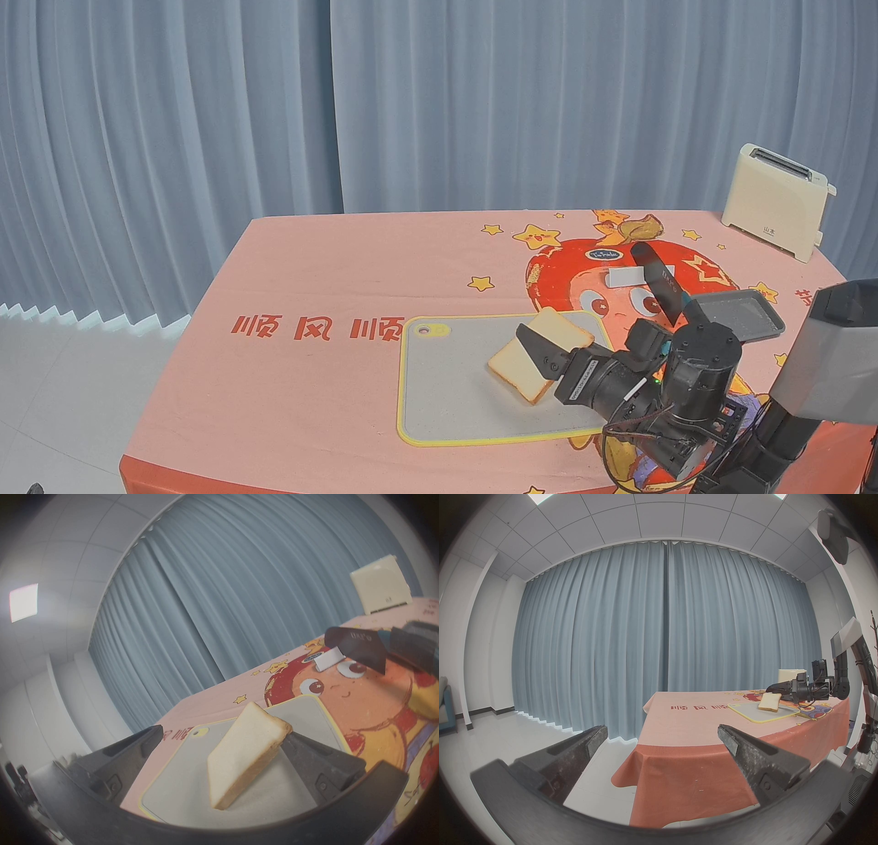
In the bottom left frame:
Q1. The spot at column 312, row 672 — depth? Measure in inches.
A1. The depth is 7.9 in.

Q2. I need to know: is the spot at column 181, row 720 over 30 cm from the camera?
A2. Yes.

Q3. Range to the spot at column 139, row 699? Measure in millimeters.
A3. Close to 1710 mm.

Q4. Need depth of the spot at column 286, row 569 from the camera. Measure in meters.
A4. It's about 0.658 m away.

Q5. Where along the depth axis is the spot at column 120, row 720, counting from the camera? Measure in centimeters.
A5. Approximately 230.1 cm.

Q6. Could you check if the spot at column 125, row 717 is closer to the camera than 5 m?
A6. Yes.

